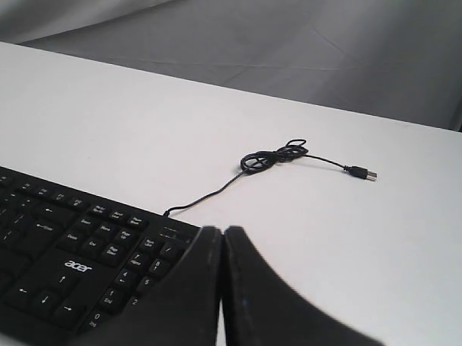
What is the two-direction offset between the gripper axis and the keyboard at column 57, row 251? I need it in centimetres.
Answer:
left by 12.9 cm and down by 9.9 cm
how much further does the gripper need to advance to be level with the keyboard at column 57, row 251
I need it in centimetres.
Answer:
16.6 cm
